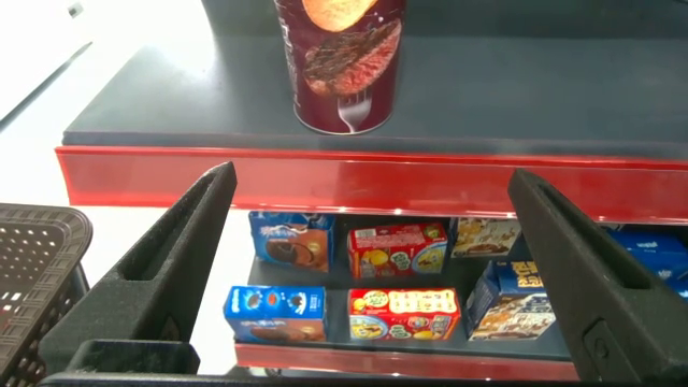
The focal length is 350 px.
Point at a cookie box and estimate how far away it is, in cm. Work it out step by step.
Pixel: (392, 313)
Edge pixels: (349, 313), (459, 313)
Span in pixels = 459 - 349 = 110 px
Real span ~ 13.2 cm
Depth = focal length * real span / span in pixels = 350 * 13.2 / 110 = 42.0 cm
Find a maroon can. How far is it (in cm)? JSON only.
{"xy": [340, 32], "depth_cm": 15.3}
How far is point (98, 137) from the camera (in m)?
0.198
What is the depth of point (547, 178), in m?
0.188
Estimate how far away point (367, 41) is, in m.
0.157
